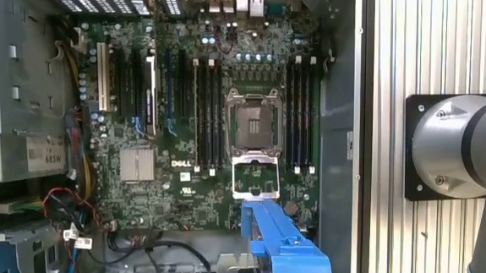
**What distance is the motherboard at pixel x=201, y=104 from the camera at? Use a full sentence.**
In camera coordinates, the motherboard at pixel x=201, y=104 has a depth of 0.455 m.

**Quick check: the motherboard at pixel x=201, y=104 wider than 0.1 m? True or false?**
True.

